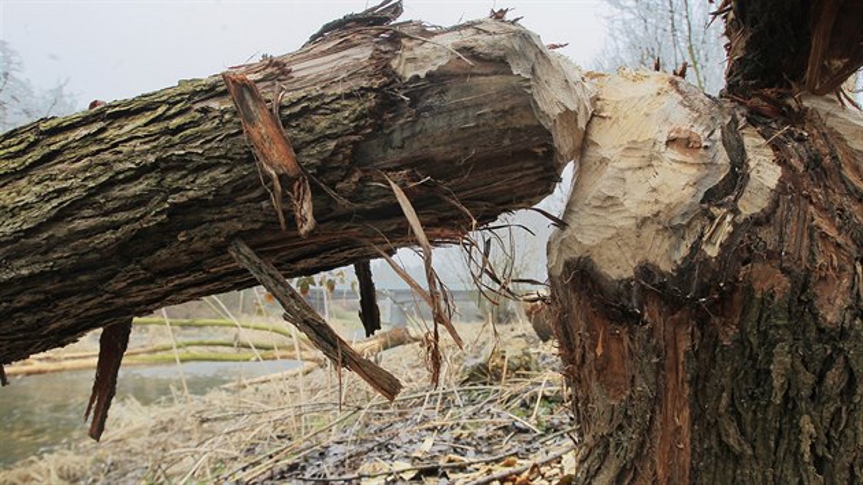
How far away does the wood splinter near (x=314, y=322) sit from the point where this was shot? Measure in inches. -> 47.8 inches.
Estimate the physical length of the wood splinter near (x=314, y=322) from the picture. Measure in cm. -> 32.0 centimetres.
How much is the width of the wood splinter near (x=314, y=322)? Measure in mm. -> 33 millimetres.
